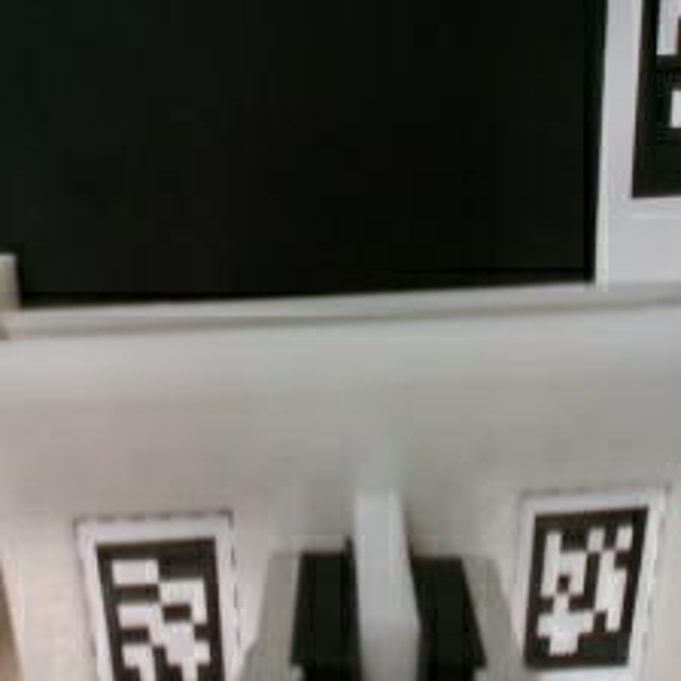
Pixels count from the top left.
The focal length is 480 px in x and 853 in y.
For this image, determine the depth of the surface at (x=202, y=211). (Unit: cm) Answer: 13.6 cm.
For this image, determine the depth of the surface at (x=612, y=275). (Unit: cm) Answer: 15.5 cm.
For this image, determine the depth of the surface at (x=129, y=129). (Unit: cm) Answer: 13.1 cm.
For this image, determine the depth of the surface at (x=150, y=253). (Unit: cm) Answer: 13.6 cm.
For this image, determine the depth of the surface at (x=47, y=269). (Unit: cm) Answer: 13.3 cm.
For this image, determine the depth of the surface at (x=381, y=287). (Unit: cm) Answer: 14.6 cm.
